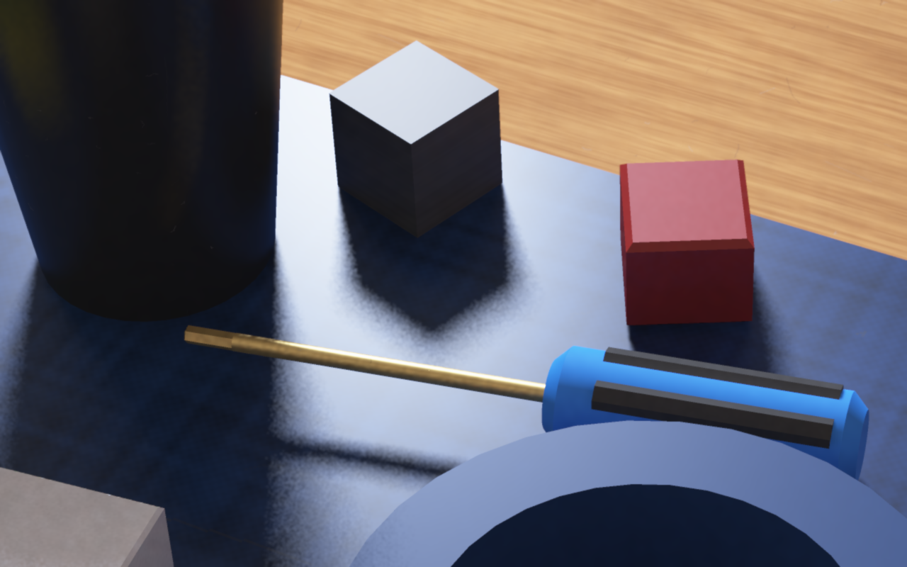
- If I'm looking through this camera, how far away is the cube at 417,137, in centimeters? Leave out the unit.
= 57.0
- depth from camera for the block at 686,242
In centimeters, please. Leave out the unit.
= 54.6
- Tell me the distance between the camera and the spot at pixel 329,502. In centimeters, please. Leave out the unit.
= 52.7
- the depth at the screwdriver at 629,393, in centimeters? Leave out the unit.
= 51.7
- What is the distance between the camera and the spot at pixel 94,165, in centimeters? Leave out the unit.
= 53.6
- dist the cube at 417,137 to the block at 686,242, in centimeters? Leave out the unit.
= 6.2
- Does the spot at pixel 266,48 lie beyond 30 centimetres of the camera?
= yes
